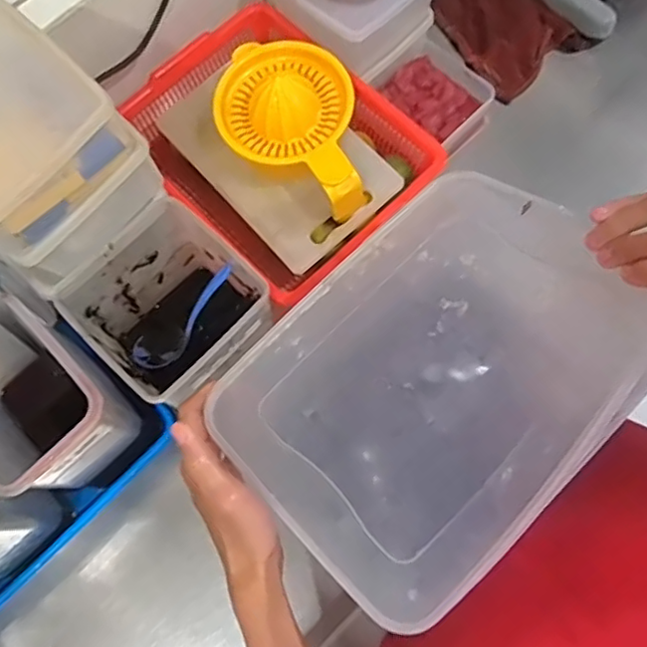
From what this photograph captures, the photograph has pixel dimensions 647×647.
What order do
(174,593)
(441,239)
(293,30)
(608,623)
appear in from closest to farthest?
(608,623), (441,239), (174,593), (293,30)

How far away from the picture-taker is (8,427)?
545 millimetres

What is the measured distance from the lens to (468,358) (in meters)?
0.412

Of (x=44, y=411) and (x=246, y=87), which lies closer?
(x=246, y=87)

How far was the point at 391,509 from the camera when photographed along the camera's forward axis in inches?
15.53

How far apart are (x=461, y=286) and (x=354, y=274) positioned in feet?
0.266

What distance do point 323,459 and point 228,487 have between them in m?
0.067

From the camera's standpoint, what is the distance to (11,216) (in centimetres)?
43.0

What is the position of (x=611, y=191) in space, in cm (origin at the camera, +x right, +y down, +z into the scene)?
(44.3, -20.3, 93.5)

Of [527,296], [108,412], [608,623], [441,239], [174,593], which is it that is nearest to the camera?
[608,623]

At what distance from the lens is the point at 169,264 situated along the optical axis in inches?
23.81

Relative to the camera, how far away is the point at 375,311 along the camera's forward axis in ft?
1.483

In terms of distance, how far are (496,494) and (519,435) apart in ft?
0.127

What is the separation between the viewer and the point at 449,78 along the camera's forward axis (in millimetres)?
696

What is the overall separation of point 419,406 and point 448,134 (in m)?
0.379

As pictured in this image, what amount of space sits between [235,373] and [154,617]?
0.302 metres

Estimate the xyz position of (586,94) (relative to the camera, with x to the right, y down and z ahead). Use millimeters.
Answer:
(371, -323, 857)

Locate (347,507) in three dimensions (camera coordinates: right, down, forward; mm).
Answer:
(16, 121, 401)

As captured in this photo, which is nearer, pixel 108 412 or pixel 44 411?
pixel 108 412

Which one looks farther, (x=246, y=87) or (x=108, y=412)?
(x=246, y=87)

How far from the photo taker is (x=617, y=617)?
10.92 inches

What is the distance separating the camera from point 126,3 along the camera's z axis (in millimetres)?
595

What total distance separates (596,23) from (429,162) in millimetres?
286
